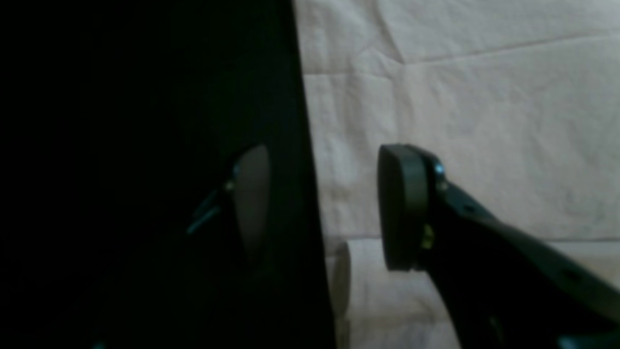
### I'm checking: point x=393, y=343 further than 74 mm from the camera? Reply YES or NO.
YES.

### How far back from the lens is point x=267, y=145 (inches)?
7.5 in, roughly.

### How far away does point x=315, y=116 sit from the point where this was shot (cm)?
Its depth is about 19.1 cm.

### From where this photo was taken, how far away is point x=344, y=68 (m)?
Point x=344, y=68 sits about 0.194 m away.

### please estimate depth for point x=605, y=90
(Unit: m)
Roughly 0.183 m from the viewpoint.

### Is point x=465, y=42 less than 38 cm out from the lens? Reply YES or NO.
YES.

